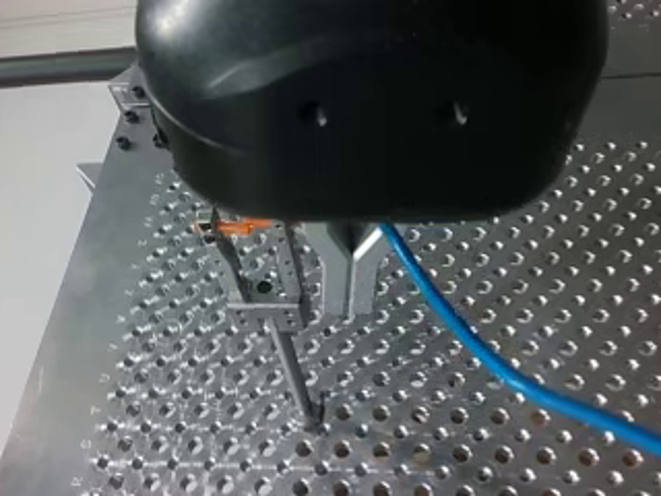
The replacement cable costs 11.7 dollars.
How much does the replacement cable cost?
11.7 dollars

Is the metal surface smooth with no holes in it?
No, the metal surface is covered in rows of holes.

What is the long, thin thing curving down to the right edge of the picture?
A blue cable

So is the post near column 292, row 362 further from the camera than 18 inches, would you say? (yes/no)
no

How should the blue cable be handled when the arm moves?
Keep it slack and clear of moving parts so it doesn't snag or get pulled.

